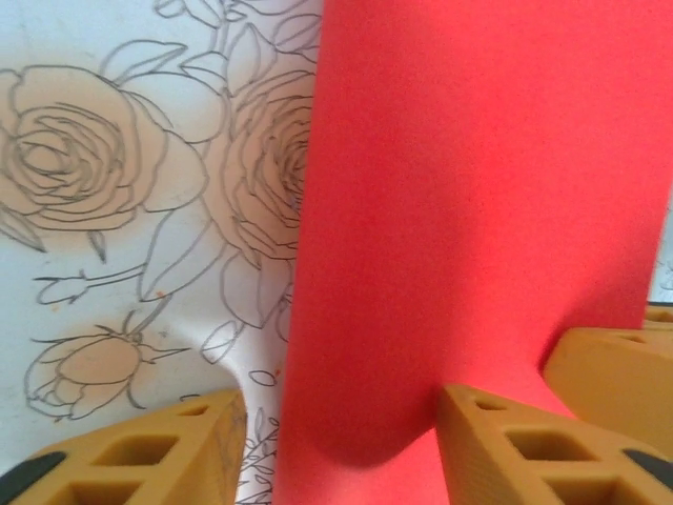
<question>To grab the red paper sheet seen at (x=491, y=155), do I steer left or right? Tell me briefly.</question>
<answer>The red paper sheet? right.</answer>
<question>Point the gripper at the red paper sheet: going by the camera picture, up or down? Tell me briefly.</question>
<answer>Up, in the camera frame.</answer>
<question>What is the remaining forward travel for the fingers to reach the red paper sheet? Tell me briefly.</question>
<answer>17 mm forward.</answer>
